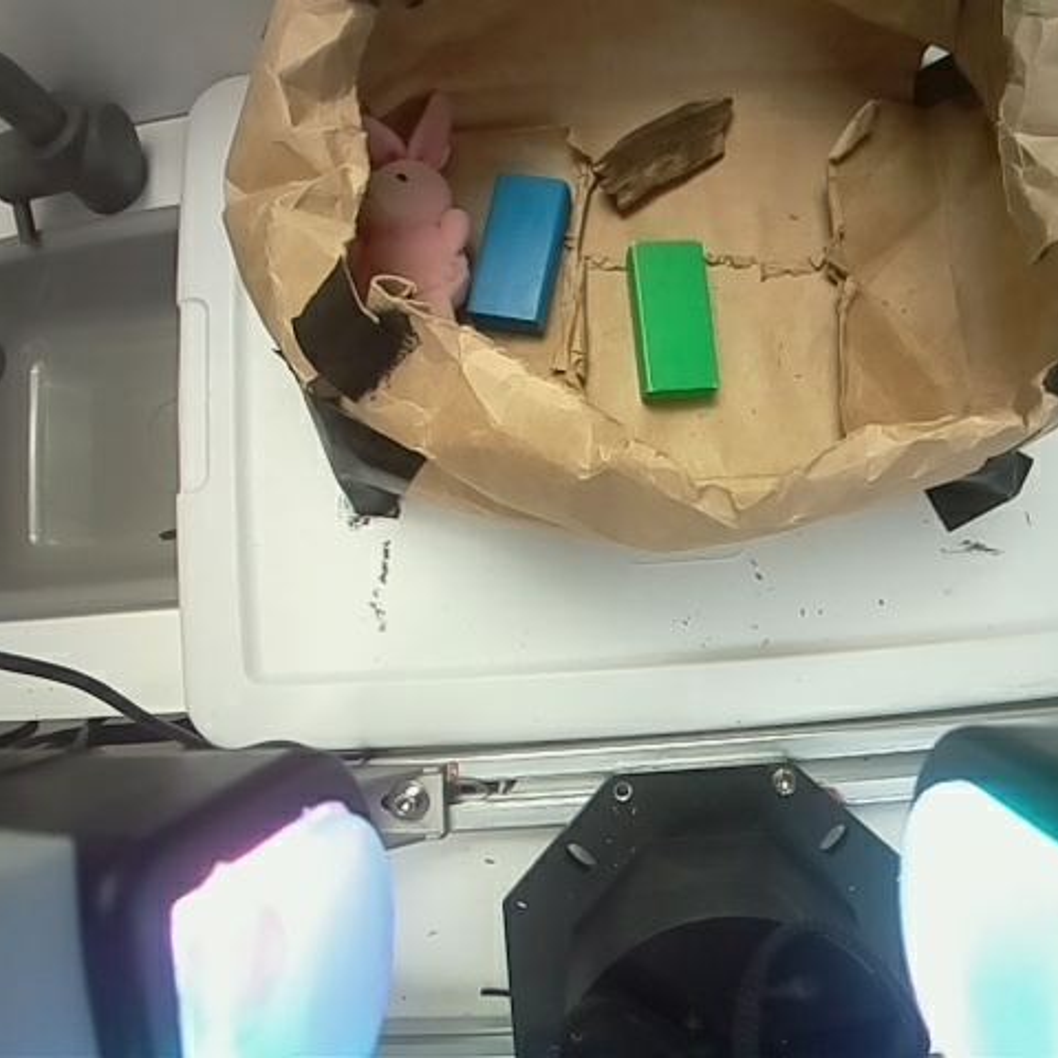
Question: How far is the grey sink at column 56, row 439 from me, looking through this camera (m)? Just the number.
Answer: 0.318

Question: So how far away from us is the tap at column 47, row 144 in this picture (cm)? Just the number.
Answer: 27.9

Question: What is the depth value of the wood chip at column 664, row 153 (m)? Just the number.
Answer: 0.293

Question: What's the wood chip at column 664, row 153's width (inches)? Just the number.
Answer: 1.1

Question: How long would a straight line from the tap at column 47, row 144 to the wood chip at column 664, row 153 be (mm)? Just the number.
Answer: 260

